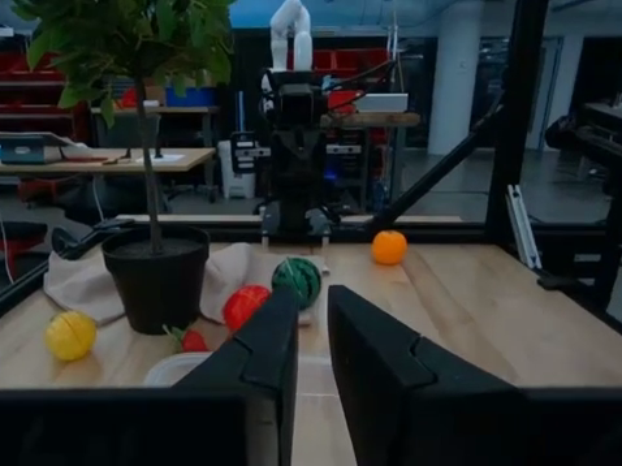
**to point at the yellow fruit located at (70,329) how must the gripper move in left right and up down
A) 213 mm right, then 174 mm down B) 213 mm left, then 174 mm down C) 213 mm right, then 174 mm up D) 213 mm left, then 174 mm up**
B

**to point at the potted plant located at (139,38) how must the gripper move in left right and up down
A) 133 mm left, then 94 mm down B) 133 mm right, then 94 mm up C) 133 mm right, then 94 mm down D) 133 mm left, then 94 mm up**
D

**What's the remaining forward stroke to the potted plant located at (139,38)?
A) 201 mm B) 508 mm C) 319 mm**
C

**What is the separation between the fingertips and the red fruit located at (250,296)?
A) 198 mm B) 113 mm C) 349 mm D) 64 mm**
C

**How far in front of the tool tip does the yellow fruit located at (70,329) sit along the approach axis, ignoring sideways offset?
A) 88 mm B) 261 mm C) 450 mm D) 152 mm**
B

